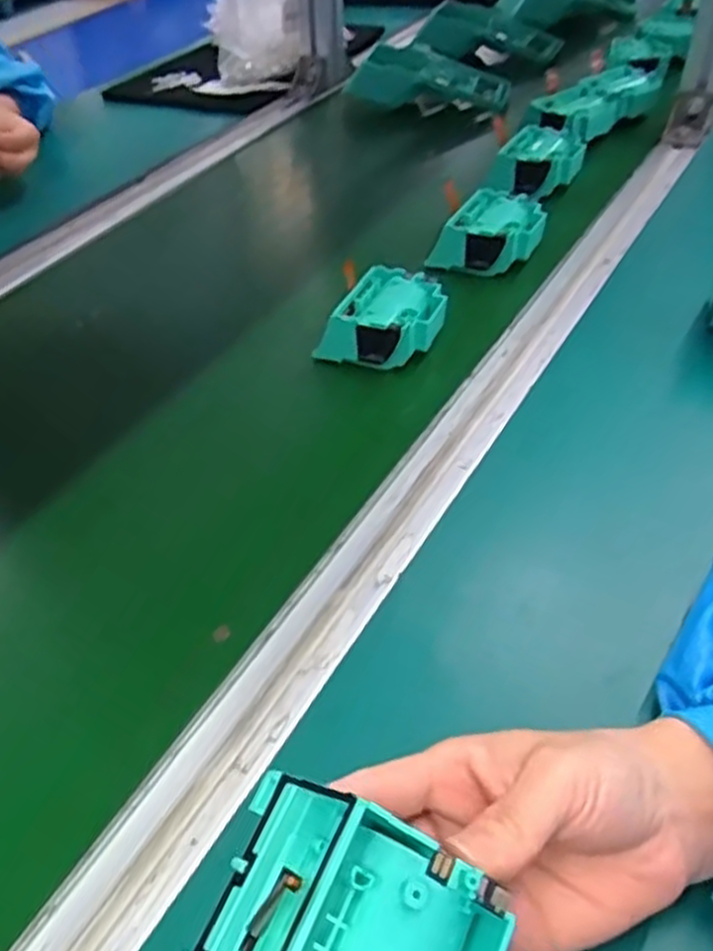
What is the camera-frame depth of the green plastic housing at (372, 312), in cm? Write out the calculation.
Edges: (327, 318), (445, 318)
Physical span parallel to the image plane ≈ 8.2 cm
Span in pixels = 445 - 327 = 118 px
Focal length ≈ 780 px
Distance from the camera = focal length * physical span / span in pixels = 780 * 8.2 / 118 = 54.2 cm
